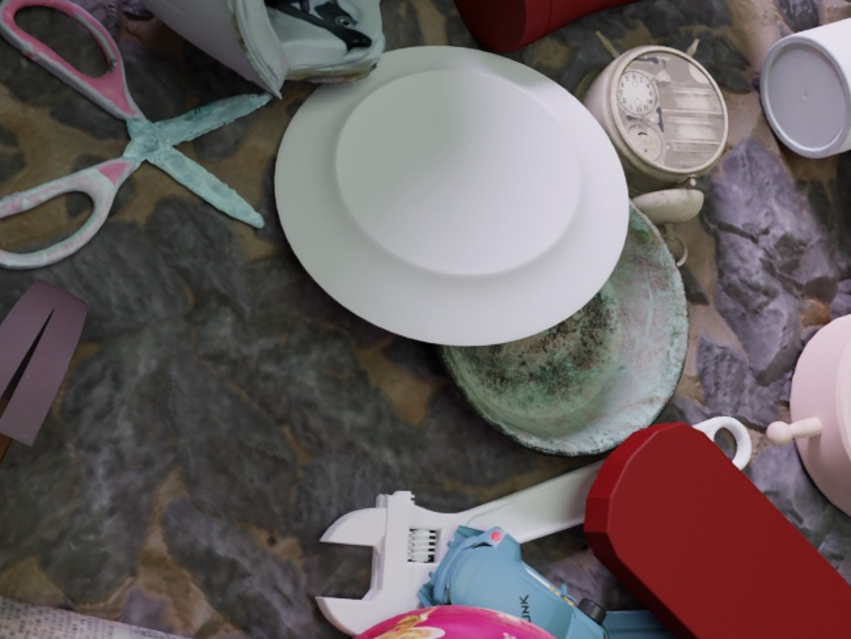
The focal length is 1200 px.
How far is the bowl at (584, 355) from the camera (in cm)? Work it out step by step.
Edges: (473, 410), (676, 261)
True size: about 13.8 cm
Size in the image = sqrt((676 - 473)^2 + (410 - 261)^2) = 252 px
Distance from the camera = focal length * true size / size in the image = 1200 * 13.8 / 252 = 65.7 cm
